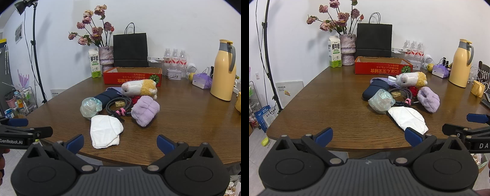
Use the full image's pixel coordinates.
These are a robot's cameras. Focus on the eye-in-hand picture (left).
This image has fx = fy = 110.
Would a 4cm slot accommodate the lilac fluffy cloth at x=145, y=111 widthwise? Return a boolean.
false
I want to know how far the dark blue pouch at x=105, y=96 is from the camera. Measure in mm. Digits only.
405
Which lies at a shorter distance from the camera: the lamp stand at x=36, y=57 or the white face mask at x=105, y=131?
white face mask
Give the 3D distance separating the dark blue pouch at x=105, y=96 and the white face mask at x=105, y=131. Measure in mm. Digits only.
175
